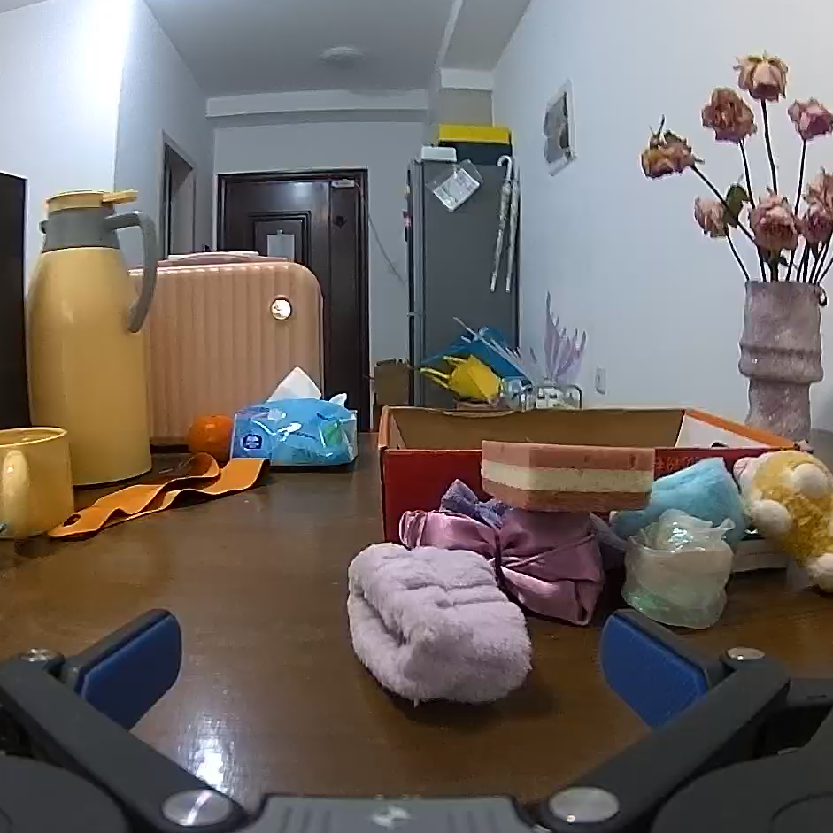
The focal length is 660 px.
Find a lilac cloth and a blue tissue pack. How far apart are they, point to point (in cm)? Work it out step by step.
Lilac cloth: pixel (433, 627), depth ≈ 24.0 cm
Blue tissue pack: pixel (305, 431), depth ≈ 69.9 cm
Offset in the image plane ≈ 13.8 cm
Depth offset = 69.9 - 24.0 = 45.9 cm
Distance = sqrt(offset in the image plane^2 + depth offset^2) = sqrt(13.8^2 + 45.9^2) = 47.9 cm
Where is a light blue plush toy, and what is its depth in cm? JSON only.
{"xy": [704, 490], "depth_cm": 34.5}
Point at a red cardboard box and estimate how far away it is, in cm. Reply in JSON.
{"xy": [419, 463], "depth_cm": 44.5}
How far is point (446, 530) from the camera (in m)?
0.364
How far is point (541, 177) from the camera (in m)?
2.815
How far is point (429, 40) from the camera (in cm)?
353.6
